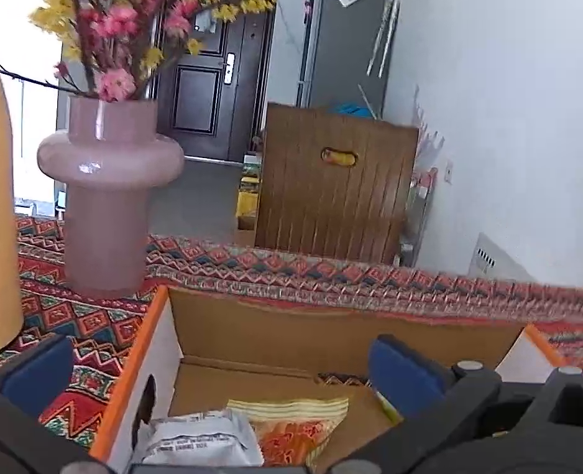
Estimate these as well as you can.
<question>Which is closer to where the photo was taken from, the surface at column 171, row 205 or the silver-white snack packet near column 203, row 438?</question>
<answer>the silver-white snack packet near column 203, row 438</answer>
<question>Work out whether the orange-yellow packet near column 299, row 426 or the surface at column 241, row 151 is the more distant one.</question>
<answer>the surface at column 241, row 151</answer>
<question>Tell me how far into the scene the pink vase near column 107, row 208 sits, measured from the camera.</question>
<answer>418 millimeters</answer>
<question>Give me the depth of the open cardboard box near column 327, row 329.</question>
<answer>372 millimeters</answer>
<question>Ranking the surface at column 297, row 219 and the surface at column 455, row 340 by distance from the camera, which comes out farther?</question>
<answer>the surface at column 297, row 219</answer>
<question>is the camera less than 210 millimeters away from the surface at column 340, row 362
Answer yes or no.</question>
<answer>no</answer>
